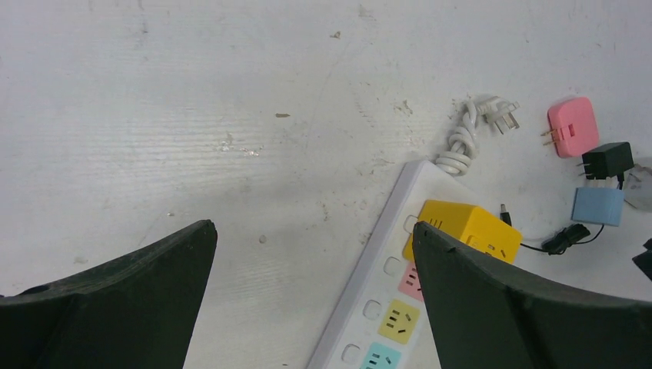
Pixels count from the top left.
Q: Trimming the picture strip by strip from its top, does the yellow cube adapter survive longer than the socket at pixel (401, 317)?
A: no
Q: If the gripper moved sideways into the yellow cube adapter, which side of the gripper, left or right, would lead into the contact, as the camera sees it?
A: right
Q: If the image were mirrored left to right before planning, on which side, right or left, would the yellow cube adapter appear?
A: left
